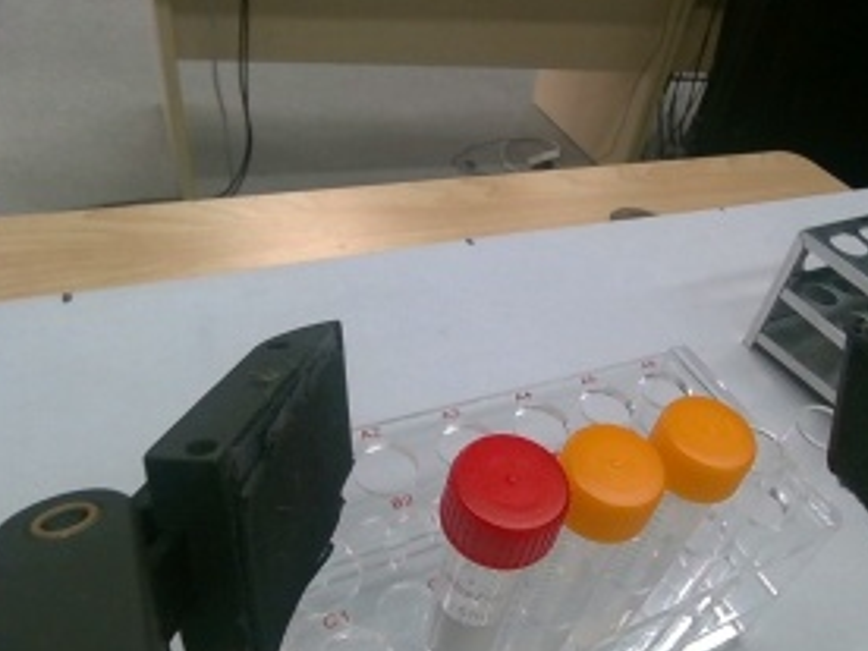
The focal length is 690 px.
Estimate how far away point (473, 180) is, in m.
0.488
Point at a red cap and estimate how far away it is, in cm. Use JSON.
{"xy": [504, 492], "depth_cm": 11.1}
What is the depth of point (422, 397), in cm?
29.8
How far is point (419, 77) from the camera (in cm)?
231.8
